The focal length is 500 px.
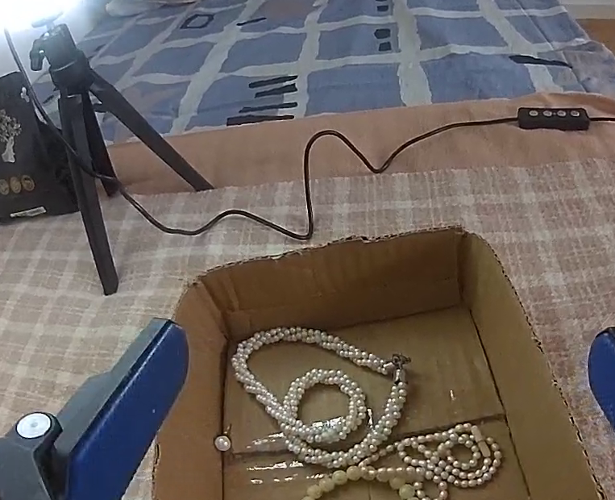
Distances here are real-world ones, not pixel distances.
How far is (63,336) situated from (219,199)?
0.585 feet

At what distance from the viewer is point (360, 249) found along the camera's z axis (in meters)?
0.27

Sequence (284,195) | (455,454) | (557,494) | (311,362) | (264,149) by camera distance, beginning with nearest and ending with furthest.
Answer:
(557,494)
(455,454)
(311,362)
(284,195)
(264,149)

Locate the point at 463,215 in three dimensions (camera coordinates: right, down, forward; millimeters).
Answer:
(115, -24, 355)

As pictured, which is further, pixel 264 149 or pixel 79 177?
pixel 264 149

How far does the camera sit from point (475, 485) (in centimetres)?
21.9

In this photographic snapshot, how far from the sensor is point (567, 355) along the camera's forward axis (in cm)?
25.6

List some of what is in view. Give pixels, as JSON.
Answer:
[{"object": "pearl necklace", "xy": [320, 398]}]

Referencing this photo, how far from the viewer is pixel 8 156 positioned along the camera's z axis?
1.398ft

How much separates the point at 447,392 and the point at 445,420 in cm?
1.8

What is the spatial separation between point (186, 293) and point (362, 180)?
19.5 centimetres

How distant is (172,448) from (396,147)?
0.32 meters

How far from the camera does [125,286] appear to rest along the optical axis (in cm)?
37.5

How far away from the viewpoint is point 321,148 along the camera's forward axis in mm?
450

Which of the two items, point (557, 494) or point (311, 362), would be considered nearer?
point (557, 494)

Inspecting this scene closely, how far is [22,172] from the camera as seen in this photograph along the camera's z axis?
1.420 feet

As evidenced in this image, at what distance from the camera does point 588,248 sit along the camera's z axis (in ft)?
1.00

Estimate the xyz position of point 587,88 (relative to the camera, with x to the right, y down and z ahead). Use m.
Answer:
(0.312, -0.176, 0.471)
